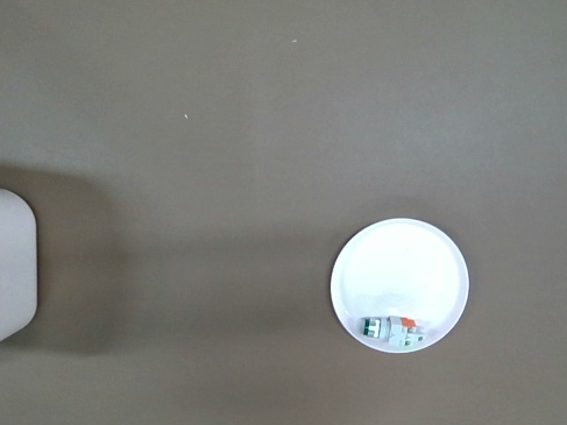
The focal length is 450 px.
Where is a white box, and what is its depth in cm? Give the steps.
Location: (1, 221)
Endpoints: (3, 190), (3, 339)
Size in pixels = 339 - 190 = 149 px
True size ≈ 18.6 cm
Depth = focal length · true size / size in pixels = 450 · 18.6 / 149 = 56.2 cm
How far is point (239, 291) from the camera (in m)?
0.623
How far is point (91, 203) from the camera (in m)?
0.600
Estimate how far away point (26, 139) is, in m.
0.583
